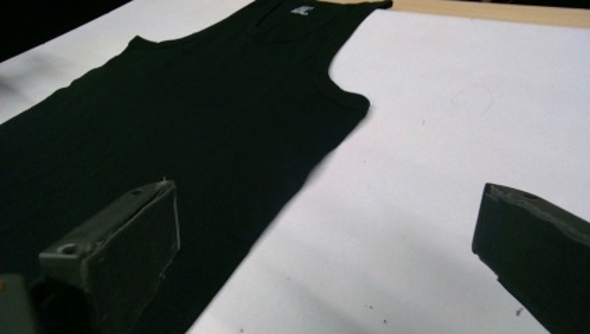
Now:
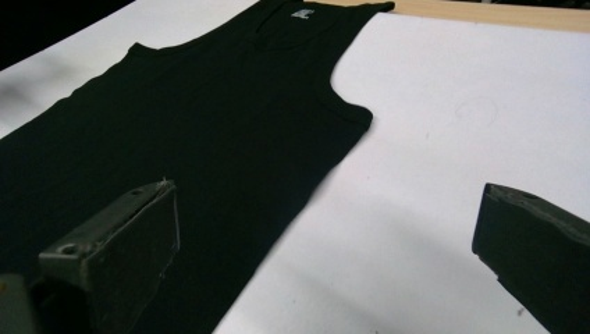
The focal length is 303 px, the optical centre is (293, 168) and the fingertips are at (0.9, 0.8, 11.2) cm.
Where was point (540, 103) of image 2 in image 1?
[536, 92]
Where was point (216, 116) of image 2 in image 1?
[214, 104]
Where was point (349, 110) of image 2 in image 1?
[346, 98]
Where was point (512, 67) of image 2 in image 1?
[508, 59]
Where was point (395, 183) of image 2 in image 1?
[392, 166]
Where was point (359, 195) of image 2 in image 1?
[355, 178]
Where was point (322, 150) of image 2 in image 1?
[318, 136]
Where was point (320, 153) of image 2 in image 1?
[317, 138]
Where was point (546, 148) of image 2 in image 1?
[542, 134]
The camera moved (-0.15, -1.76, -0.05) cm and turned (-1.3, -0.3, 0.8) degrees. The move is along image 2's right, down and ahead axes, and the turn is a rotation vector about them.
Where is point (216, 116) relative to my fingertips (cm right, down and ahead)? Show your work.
Match in image 1: (214, 104)
Lens distortion: small
Without the rotation = (214, 104) rotated by (1.3, 0.3, -0.8) degrees = (214, 98)
Disparity in y = 98 − 116 = -18 px
Pixels from centre = 98 − 168 = -70 px
Depth = (focal length × move down − pixels from centre × move ahead) ÷ disparity = (303 × (-1.76) − (-70) × (-0.05)) ÷ (-18) = (-533.28 − 3.5) ÷ (-18) = -536.78 ÷ (-18) = 29.8 cm
Right of the camera = (x − centre x) × depth ÷ focal length = (216 − 293) × 29.8 ÷ 303 = -7.6 cm
Down from the camera = (y − centre y) × depth ÷ focal length = (116 − 168) × 29.8 ÷ 303 = -5.1 cm
From the fingertips = (right, down, depth) − fingertips = (-7.6, -5.1, 29.8) − (0.9, 0.8, 11.2) = (-8.5, -5.9, 18.6) cm
Between the fingers? no
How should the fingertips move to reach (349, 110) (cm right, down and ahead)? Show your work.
Match in image 1: (346, 98)
Lens distortion: small
Without the rotation = (346, 98) rotated by (1.3, 0.3, -0.8) degrees = (347, 90)
Disparity in y = 90 − 110 = -20 px
Pixels from centre = 90 − 168 = -78 px
Depth = (focal length × move down − pixels from centre × move ahead) ÷ disparity = (303 × (-1.76) − (-78) × (-0.05)) ÷ (-20) = (-533.28 − 3.9) ÷ (-20) = -537.18 ÷ (-20) = 26.9 cm
Right of the camera = (x − centre x) × depth ÷ focal length = (349 − 293) × 26.9 ÷ 303 = 5.0 cm
Down from the camera = (y − centre y) × depth ÷ focal length = (110 − 168) × 26.9 ÷ 303 = -5.1 cm
From the fingertips = (right, down, depth) − fingertips = (5.0, -5.1, 26.9) − (0.9, 0.8, 11.2) = (4.1, -5.9, 15.7) cm
Between the fingers? no
